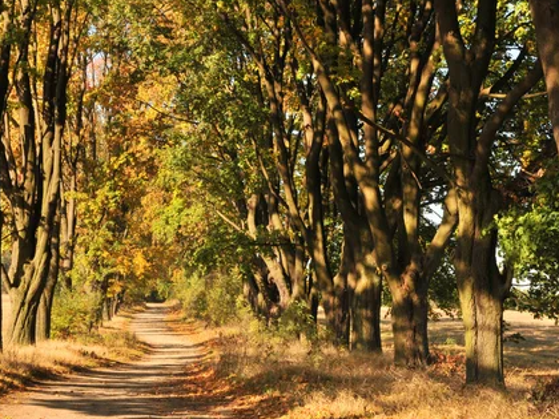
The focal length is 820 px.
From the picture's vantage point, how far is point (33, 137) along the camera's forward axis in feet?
76.3

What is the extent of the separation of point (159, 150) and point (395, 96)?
11782mm

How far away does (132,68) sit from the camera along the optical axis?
3006cm

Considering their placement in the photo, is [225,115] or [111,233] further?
[111,233]

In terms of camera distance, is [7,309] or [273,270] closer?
[273,270]

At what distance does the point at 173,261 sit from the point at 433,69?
31.9m

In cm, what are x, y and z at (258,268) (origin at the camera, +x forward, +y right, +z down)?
(3439, -87, 245)

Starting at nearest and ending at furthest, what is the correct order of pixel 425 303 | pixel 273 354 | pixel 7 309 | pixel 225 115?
1. pixel 425 303
2. pixel 273 354
3. pixel 225 115
4. pixel 7 309

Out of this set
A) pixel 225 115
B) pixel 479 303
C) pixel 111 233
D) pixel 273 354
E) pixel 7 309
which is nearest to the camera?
pixel 479 303

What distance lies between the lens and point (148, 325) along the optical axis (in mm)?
69203

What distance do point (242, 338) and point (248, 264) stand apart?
2968mm

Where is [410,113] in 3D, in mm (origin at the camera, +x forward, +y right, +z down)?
(17092, 2709, -1981)

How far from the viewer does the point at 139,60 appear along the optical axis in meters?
26.8

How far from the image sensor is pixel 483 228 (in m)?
13.0

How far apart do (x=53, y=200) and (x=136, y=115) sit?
7.36 m

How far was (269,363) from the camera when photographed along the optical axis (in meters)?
18.8

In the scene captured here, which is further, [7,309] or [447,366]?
[7,309]

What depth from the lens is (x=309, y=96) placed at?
23.6 m

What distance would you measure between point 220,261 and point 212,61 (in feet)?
33.0

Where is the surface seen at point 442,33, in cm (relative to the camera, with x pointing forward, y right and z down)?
(1311, 258, -278)

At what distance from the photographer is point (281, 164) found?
23.6 m

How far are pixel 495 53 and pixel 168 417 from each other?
437 inches

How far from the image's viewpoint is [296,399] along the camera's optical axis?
13.9 meters
